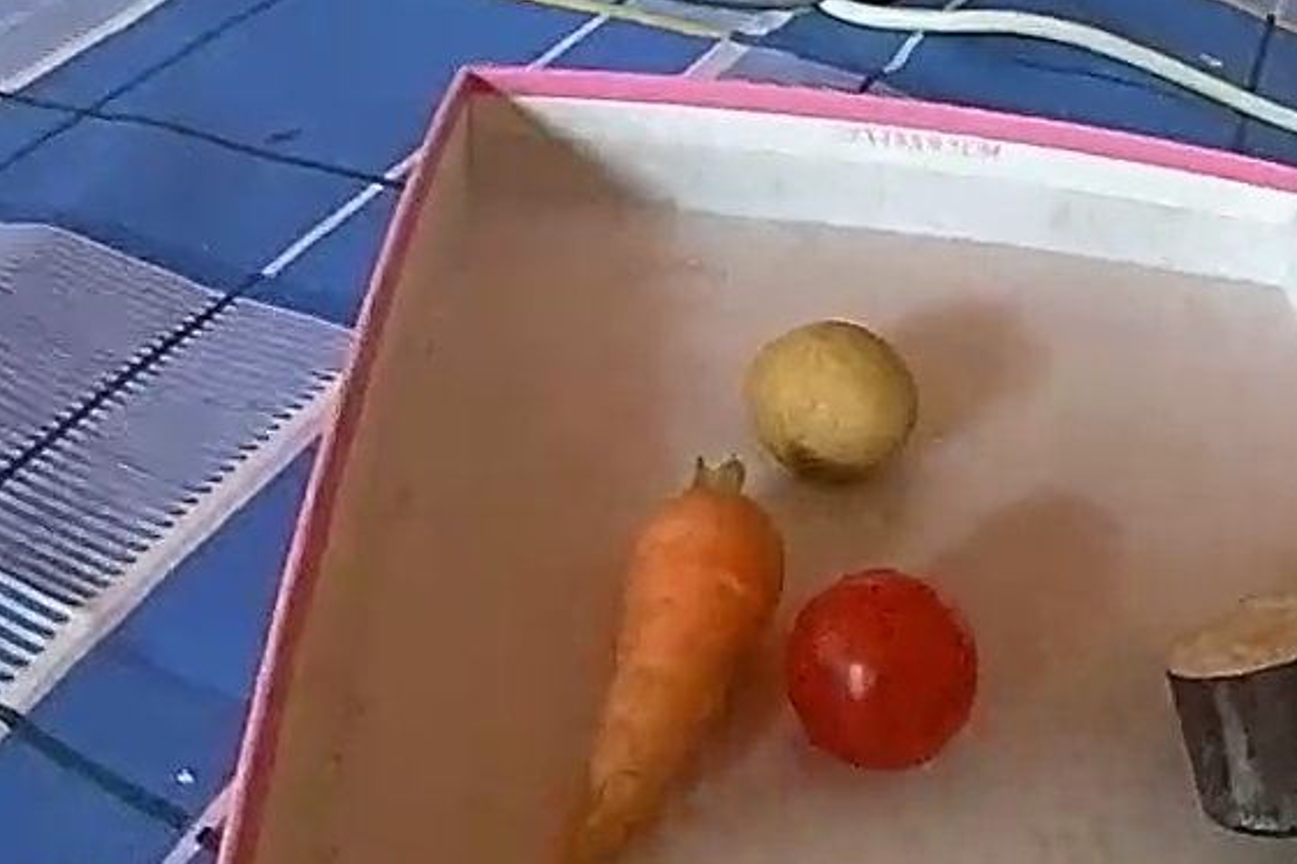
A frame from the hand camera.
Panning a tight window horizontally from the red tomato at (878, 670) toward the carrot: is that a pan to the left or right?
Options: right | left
left
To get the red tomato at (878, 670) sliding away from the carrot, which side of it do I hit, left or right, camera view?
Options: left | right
left
